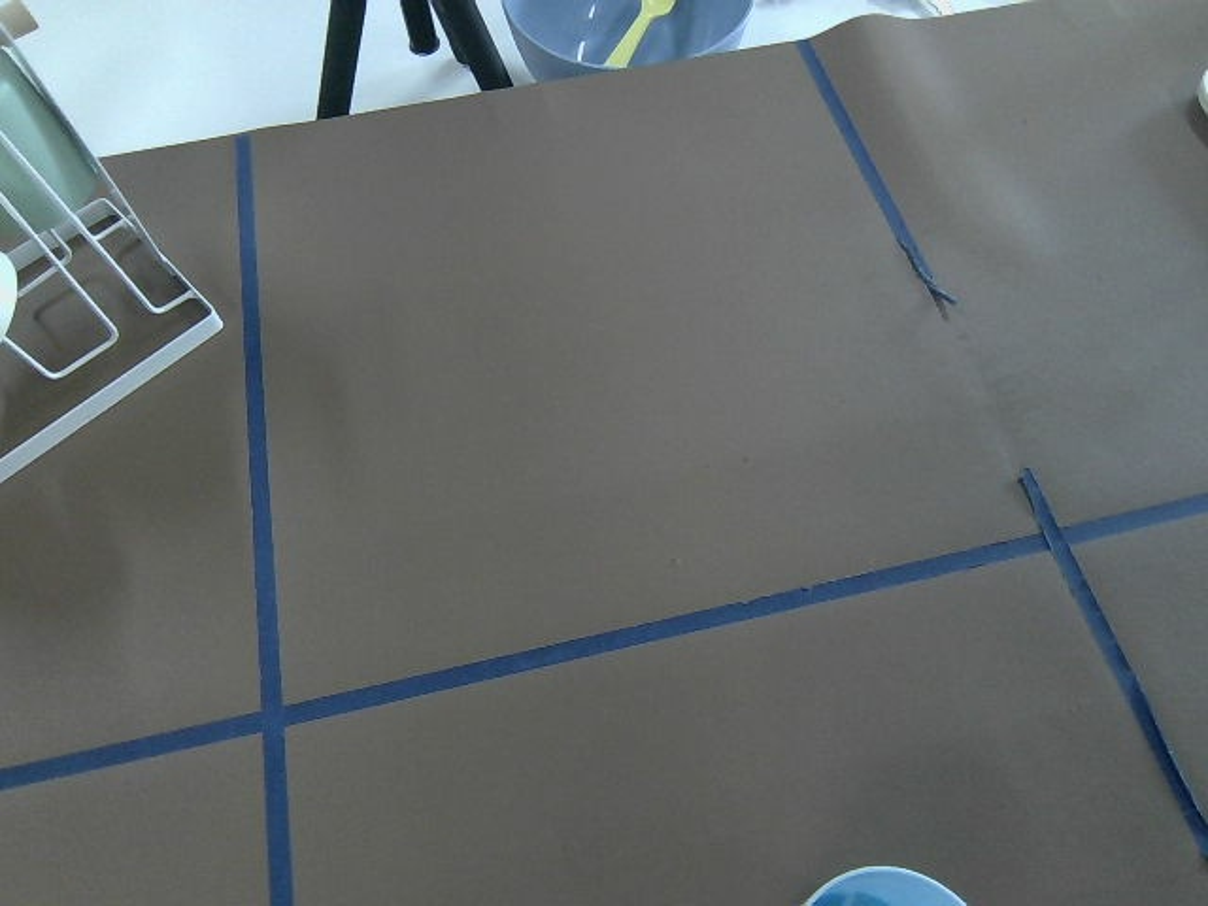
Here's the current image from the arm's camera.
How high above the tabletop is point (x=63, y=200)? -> It's 0.085 m up.
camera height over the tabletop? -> The camera is at 0.425 m.
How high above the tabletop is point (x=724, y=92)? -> Its height is 0.000 m.
